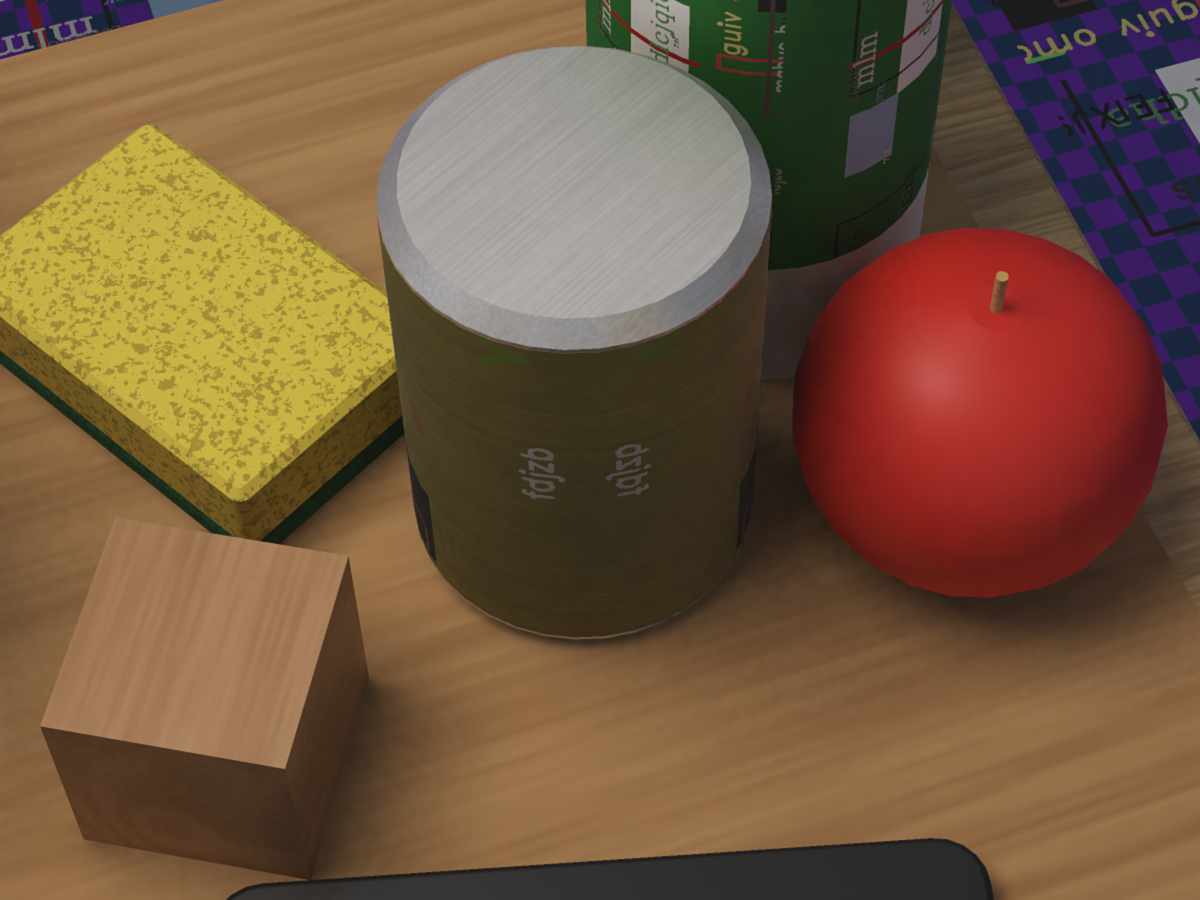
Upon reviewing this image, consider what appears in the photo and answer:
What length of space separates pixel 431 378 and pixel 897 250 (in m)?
0.106

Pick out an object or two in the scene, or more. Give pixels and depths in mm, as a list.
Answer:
- can (578, 334): 477 mm

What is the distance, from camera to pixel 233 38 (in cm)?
66.6

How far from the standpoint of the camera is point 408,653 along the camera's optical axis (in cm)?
56.5

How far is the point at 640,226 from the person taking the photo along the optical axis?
0.488 meters

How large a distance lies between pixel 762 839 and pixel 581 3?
0.236 metres

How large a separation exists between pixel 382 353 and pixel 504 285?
0.100 metres

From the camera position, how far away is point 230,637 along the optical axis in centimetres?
51.2

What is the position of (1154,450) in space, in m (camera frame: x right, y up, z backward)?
(0.112, 0.000, -0.537)

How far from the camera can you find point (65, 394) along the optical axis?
58.9 centimetres

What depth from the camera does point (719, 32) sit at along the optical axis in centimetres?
51.3

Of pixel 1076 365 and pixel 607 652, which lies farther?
pixel 607 652

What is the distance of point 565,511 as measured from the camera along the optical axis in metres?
0.521

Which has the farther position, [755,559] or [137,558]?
[755,559]

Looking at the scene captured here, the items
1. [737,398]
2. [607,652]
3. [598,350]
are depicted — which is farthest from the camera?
[607,652]

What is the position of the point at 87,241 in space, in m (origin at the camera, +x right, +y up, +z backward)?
(-0.115, 0.047, -0.595)

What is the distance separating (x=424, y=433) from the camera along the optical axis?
0.527m

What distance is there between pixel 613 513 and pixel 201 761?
3.66 inches
